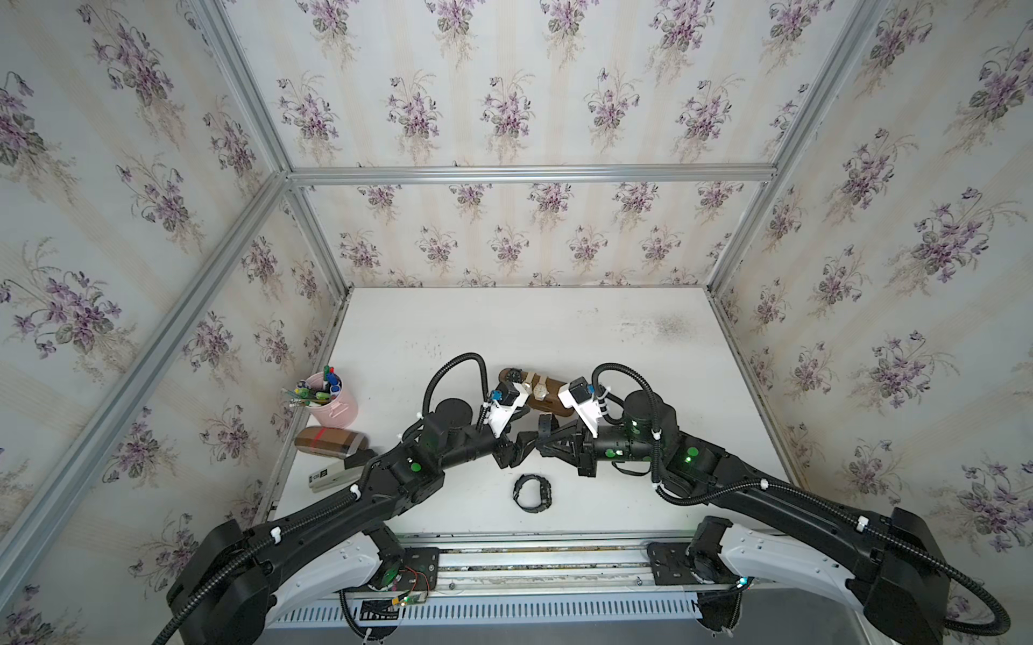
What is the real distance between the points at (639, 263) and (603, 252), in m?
0.125
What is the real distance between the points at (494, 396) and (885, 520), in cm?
49.4
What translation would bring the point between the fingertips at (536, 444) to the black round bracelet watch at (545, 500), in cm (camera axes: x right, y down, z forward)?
2.4, 14.6, 11.0
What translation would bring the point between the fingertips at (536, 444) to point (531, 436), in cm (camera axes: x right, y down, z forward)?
-0.7, -1.3, -0.1
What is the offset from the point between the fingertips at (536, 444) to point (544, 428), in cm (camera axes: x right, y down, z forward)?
1.4, -2.9, -0.5
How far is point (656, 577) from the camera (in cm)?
72.9
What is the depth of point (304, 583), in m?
0.504
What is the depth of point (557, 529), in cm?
79.0
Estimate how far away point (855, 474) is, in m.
0.781
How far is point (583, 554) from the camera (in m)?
0.763
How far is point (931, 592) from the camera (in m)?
0.398
